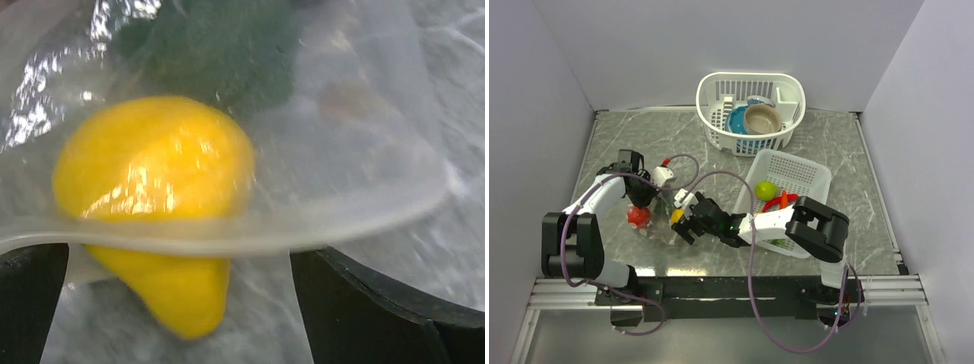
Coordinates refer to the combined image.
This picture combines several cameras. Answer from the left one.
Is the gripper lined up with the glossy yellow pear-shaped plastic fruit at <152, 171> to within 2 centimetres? no
